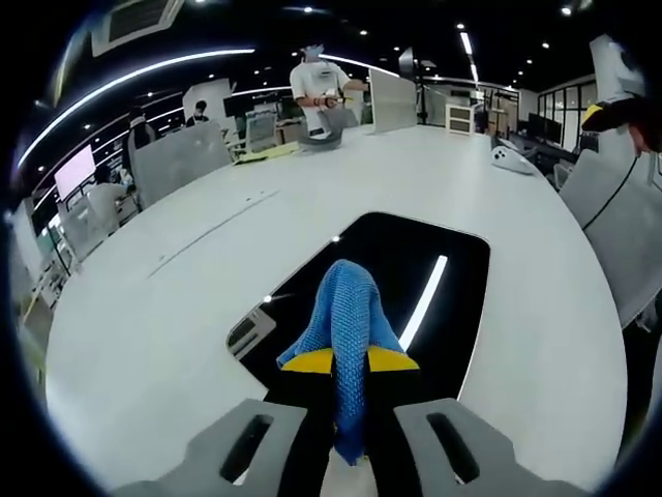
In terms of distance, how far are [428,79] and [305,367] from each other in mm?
7178

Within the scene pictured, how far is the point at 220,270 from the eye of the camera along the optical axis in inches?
8.63

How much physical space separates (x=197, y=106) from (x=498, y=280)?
4520 millimetres

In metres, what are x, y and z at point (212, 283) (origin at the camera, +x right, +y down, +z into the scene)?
(-0.141, 0.032, 0.203)

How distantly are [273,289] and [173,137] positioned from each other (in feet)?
3.30

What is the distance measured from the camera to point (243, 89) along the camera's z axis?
4.37 m

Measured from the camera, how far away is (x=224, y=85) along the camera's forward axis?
13.142ft

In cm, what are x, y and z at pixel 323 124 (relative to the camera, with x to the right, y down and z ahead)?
(-14.6, -92.5, 137.6)

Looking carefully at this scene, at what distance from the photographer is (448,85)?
4347 millimetres

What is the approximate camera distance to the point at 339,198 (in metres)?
0.34

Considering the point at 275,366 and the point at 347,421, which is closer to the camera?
the point at 347,421

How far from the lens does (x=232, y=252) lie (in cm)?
24.7

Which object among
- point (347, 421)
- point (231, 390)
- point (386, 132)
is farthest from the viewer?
point (386, 132)

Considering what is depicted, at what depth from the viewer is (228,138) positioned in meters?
3.47

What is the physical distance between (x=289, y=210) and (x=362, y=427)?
30.1 cm

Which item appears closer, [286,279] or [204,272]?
[286,279]

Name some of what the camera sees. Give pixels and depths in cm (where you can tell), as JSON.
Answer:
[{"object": "blue cleaning cloth", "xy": [345, 316], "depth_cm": 11.0}, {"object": "dark rectangular mirror", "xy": [414, 280]}, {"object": "white controller", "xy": [511, 157], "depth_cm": 43.6}, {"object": "white table", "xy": [154, 311]}, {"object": "grey handle", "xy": [251, 331], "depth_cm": 14.8}]

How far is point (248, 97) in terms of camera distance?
298.4cm
